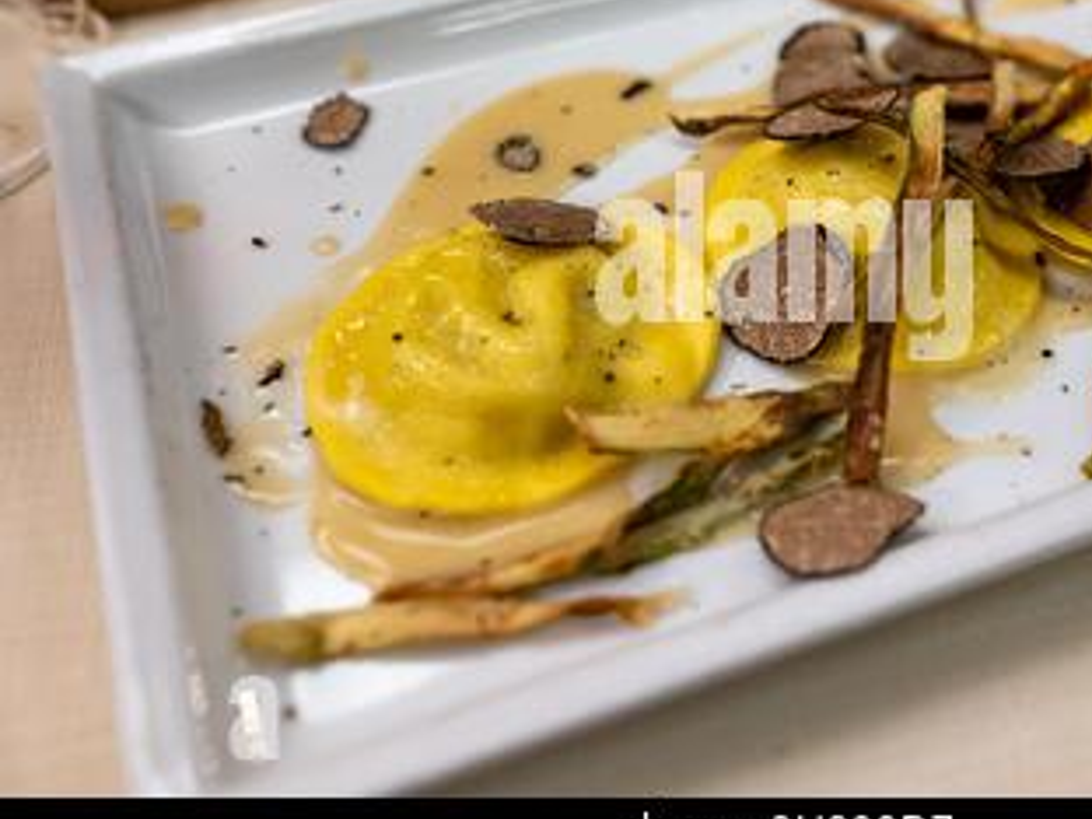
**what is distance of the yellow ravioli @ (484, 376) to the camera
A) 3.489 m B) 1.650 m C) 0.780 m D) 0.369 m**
D)

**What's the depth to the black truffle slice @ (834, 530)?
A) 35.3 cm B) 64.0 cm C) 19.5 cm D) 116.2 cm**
A)

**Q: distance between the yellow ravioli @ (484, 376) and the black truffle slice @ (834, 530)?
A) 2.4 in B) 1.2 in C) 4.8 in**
A)

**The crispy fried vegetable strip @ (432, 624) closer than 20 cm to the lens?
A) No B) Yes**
A)

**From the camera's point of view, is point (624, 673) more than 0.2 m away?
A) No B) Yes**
B)

